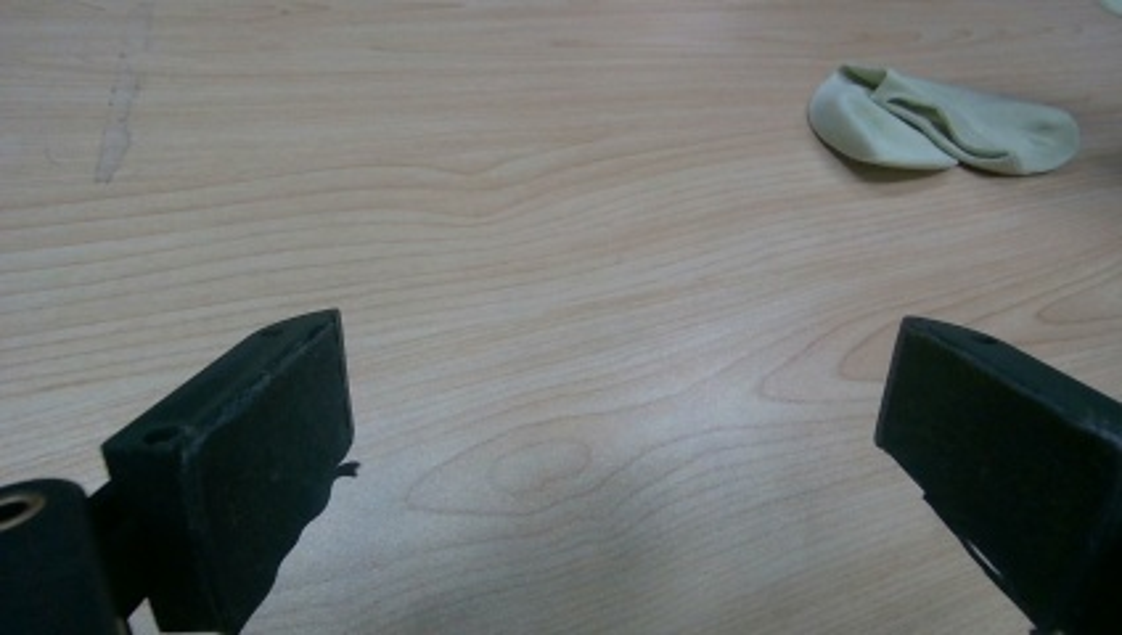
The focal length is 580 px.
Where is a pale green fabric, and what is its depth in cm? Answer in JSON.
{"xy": [1006, 136], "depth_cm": 27.8}
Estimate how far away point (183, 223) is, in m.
0.182
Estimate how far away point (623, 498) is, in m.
0.136
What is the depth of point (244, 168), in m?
0.204
